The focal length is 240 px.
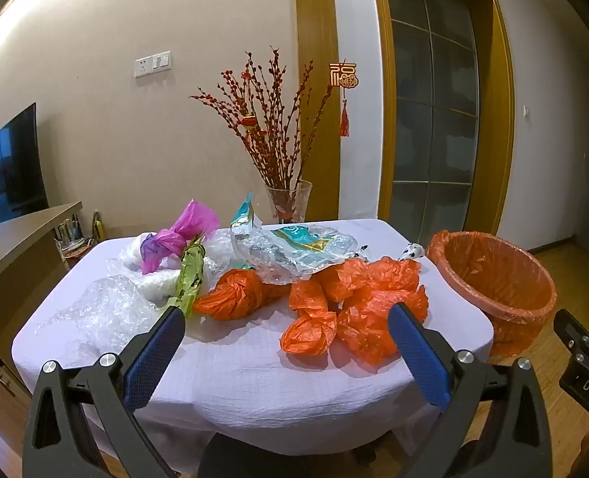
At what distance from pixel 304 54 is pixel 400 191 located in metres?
0.990

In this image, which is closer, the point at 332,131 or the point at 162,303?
the point at 162,303

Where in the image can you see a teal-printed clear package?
(292, 253)

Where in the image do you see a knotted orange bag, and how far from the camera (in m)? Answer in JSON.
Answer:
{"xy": [236, 296], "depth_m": 0.258}

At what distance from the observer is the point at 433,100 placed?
1147mm

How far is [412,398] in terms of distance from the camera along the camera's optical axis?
0.194 m

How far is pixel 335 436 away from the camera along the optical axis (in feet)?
0.588

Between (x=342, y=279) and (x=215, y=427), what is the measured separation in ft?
0.624

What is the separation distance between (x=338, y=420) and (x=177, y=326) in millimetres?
169

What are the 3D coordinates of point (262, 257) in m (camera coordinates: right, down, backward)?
(-0.034, 0.019, -0.262)

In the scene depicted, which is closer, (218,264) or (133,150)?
(218,264)

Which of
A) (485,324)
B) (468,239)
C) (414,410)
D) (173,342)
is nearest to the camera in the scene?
(173,342)

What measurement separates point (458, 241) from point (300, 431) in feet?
1.539

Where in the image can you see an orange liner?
[498,280]

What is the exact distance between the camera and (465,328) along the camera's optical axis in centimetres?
23.5

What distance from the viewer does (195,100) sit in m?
0.792

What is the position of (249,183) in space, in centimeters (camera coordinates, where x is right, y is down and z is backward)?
(-18.6, -22.8, -97.9)

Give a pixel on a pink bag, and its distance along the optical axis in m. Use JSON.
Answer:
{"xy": [177, 241], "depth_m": 0.335}

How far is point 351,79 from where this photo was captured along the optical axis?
17.71 inches

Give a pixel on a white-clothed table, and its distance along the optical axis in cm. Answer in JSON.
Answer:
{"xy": [228, 368], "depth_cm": 20.8}

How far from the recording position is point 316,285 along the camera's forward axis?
26.5 cm

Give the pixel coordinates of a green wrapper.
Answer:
[191, 278]

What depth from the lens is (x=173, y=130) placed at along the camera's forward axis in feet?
2.724
